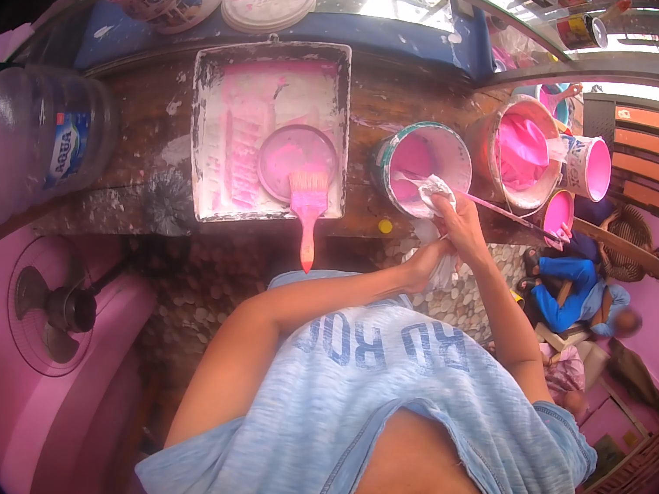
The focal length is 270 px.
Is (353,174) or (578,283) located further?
(578,283)

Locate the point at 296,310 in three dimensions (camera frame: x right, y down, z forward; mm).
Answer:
(-43, 82, 342)

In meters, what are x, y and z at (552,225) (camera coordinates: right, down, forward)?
(0.550, -0.056, 0.491)

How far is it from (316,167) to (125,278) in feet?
3.934

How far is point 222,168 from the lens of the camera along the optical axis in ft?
1.549

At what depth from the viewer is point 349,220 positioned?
0.585 m

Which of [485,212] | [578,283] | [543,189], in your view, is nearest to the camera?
[543,189]

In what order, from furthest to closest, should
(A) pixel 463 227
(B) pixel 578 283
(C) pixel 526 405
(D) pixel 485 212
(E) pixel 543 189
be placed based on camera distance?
(B) pixel 578 283 → (D) pixel 485 212 → (E) pixel 543 189 → (A) pixel 463 227 → (C) pixel 526 405

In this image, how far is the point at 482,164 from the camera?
474 mm

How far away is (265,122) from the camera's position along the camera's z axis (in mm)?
455

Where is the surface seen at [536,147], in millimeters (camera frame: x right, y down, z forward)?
(422, -208, 402)

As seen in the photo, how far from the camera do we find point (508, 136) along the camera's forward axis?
44.5 cm

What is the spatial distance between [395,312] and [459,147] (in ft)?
1.000

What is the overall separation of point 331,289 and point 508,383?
253 millimetres

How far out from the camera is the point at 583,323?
4.048 feet

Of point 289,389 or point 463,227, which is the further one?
point 463,227

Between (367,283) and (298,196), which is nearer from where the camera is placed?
(367,283)

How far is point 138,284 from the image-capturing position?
3.804 ft

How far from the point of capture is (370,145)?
522 millimetres

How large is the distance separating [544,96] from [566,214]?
0.314 metres

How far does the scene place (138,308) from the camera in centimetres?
110.0

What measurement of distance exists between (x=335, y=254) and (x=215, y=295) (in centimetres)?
71.6

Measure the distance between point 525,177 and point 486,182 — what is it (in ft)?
0.432
